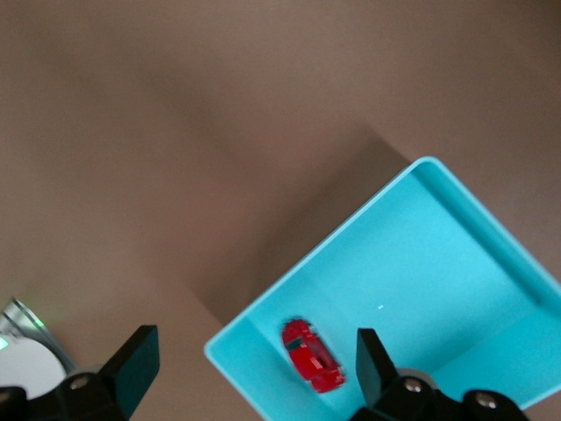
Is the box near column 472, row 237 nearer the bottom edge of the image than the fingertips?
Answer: No
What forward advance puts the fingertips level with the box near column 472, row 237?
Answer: 8.6 in
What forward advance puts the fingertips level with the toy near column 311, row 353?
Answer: 8.5 in
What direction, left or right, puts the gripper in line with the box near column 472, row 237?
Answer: Right
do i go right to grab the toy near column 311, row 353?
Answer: Yes
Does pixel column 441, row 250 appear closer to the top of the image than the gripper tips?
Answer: Yes
